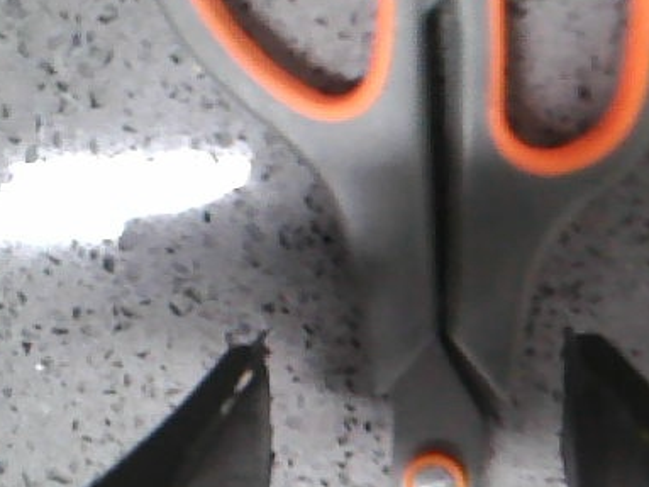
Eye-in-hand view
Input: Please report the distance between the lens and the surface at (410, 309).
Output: about 12.9 cm
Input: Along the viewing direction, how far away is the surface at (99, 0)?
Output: about 13.0 cm
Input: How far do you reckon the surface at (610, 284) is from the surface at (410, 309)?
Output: about 3.5 cm
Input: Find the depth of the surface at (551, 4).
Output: about 12.3 cm
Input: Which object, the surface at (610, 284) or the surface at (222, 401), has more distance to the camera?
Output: the surface at (610, 284)
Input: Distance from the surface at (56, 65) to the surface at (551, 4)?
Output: about 7.7 cm
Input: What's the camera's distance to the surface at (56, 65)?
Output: about 13.4 cm
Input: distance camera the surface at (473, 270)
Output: about 12.6 cm
